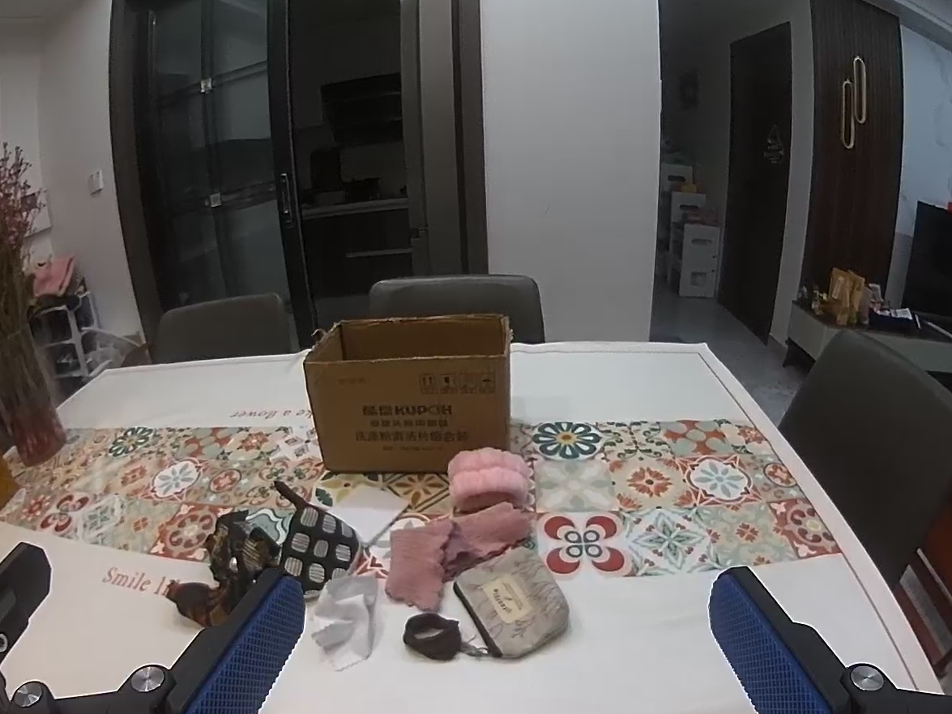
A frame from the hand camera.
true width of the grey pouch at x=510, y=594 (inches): 3.1
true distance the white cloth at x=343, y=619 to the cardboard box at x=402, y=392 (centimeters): 25.2
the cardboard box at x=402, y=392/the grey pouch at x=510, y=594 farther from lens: cardboard box
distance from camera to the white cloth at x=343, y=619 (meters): 0.385
